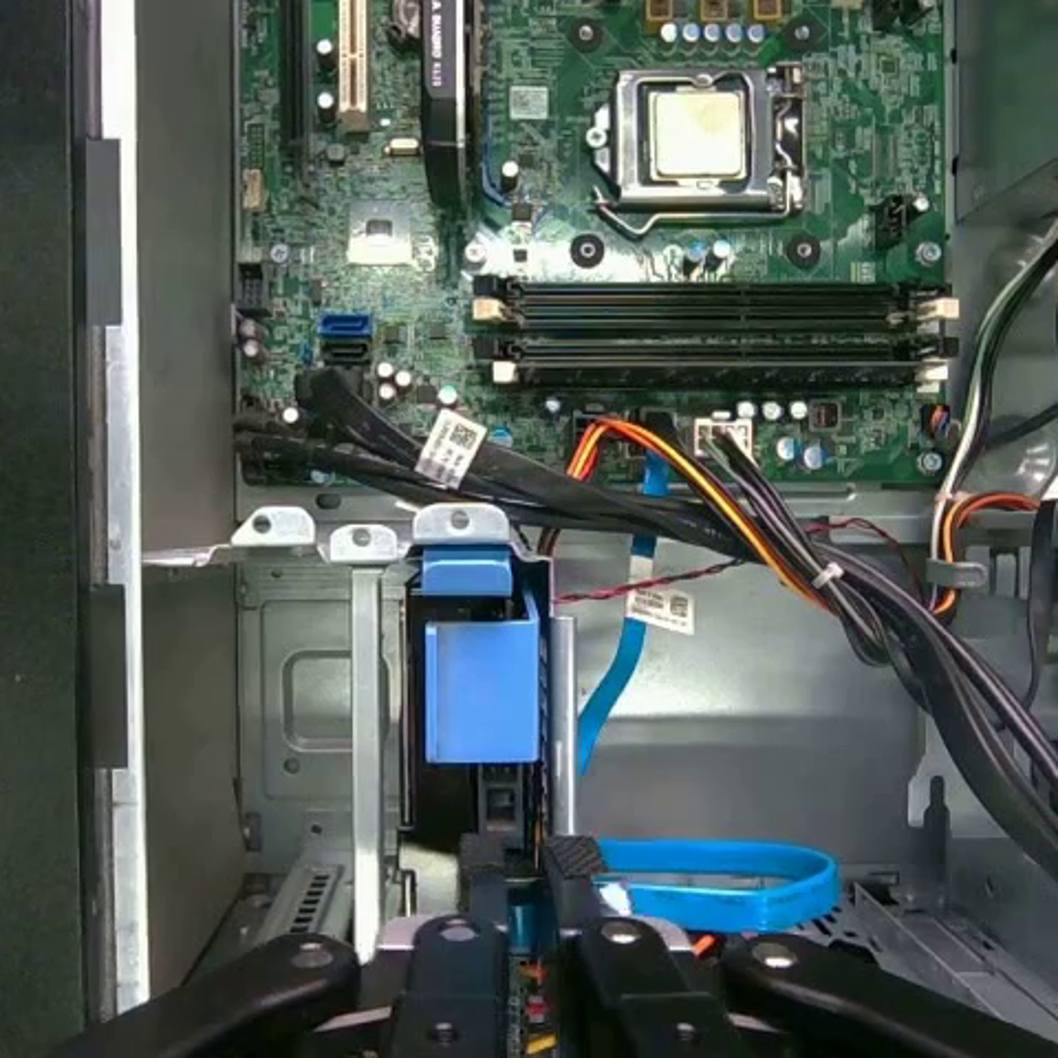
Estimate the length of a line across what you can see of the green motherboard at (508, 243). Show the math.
Actual span ≈ 24.7 cm
Edges: (236, 243), (946, 243)
Span in the image = 946 - 236 = 710 px
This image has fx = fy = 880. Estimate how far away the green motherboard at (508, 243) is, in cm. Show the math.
Depth = focal length × actual span / span in the image = 880 × 24.7 / 710 = 30.6 cm
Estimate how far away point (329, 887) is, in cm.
29.5
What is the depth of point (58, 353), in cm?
14.4
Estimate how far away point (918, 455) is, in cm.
30.3
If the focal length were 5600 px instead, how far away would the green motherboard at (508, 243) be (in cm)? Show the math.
Depth = focal length × actual span / span in the image = 5600 × 24.7 / 710 = 194.8 cm
